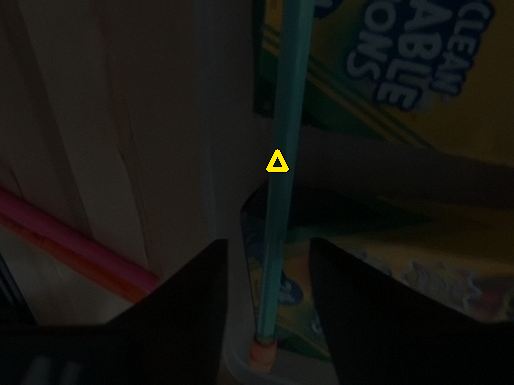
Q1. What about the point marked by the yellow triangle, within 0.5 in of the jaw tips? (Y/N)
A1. N

